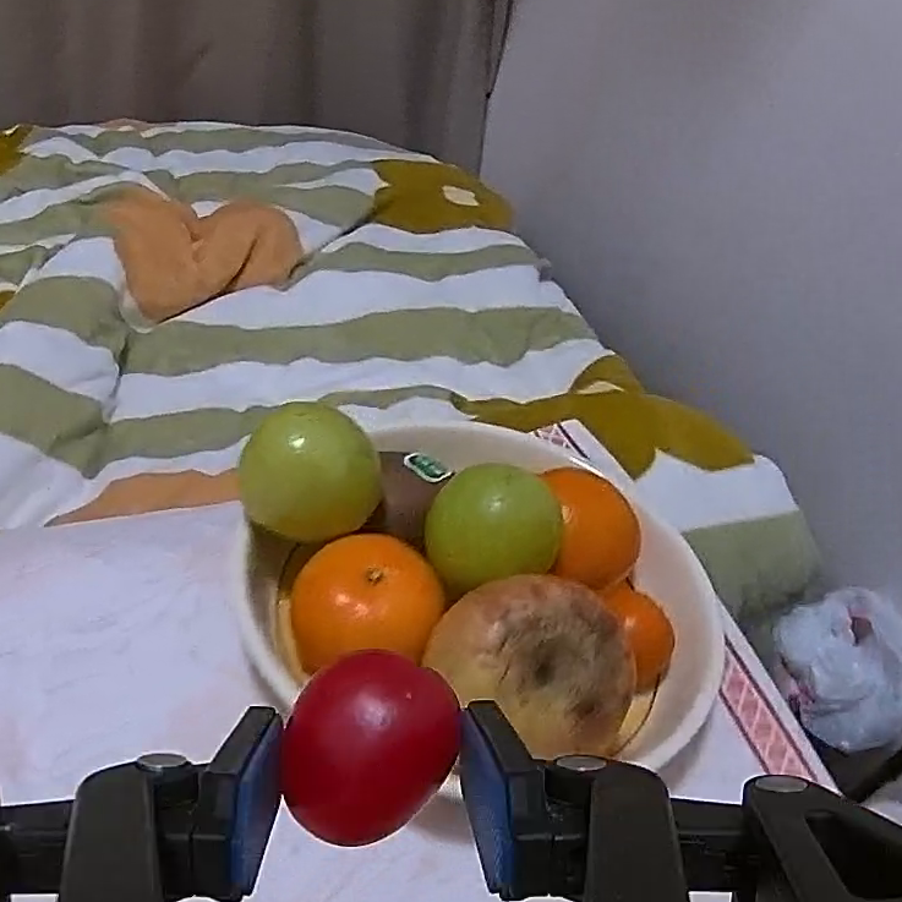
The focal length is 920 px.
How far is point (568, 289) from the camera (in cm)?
123.9
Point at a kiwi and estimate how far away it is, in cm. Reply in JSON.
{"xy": [414, 477], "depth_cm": 37.6}
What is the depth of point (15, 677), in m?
0.33
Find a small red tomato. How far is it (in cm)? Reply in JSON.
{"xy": [373, 731], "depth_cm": 14.3}
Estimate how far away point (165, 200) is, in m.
0.95
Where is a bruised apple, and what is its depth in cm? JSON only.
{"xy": [530, 643], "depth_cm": 28.8}
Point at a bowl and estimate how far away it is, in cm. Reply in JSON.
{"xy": [666, 715], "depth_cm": 34.1}
